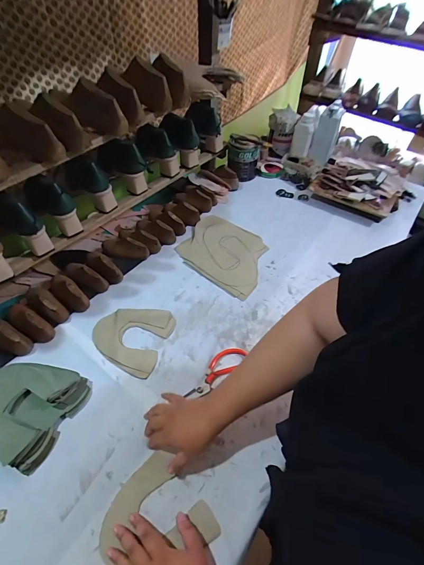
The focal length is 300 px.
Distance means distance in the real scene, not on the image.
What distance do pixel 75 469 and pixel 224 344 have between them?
1.193 ft

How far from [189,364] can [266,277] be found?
318mm

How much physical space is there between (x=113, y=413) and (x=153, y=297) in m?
0.283

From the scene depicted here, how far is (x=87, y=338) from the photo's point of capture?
0.681 metres

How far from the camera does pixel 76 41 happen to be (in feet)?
2.785

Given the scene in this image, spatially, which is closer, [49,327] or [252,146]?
[49,327]

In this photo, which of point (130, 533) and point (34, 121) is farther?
point (34, 121)

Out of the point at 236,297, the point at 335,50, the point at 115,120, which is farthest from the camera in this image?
the point at 335,50

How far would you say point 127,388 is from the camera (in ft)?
2.000

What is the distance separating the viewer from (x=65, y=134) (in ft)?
1.978

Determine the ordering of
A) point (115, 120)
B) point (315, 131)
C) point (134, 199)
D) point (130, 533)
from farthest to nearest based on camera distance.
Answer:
1. point (315, 131)
2. point (134, 199)
3. point (115, 120)
4. point (130, 533)

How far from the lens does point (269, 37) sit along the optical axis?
1.422m

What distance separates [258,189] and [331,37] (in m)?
0.753

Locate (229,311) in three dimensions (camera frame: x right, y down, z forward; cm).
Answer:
(4.4, 7.2, 74.0)

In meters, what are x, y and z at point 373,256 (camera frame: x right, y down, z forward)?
(0.207, -0.033, 0.381)

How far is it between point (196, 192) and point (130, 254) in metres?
0.304

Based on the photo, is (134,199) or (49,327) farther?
(134,199)

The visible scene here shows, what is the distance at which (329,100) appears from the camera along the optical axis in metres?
1.326

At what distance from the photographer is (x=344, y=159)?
1.059 metres

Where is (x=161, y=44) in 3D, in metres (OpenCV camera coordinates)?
(-0.178, -0.840, 1.047)

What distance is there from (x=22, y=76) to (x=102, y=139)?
1.164 feet

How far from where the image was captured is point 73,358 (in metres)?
0.649

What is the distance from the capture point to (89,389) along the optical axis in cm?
60.2
